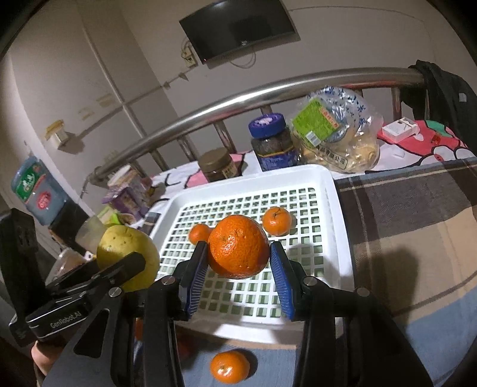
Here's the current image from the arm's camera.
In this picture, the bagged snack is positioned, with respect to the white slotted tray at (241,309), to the right.
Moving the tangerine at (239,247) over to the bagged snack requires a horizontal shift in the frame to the right.
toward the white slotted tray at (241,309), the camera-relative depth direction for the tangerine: farther
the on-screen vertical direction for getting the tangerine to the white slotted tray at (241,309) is down
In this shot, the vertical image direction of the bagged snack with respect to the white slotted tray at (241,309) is up.
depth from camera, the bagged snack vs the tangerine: farther
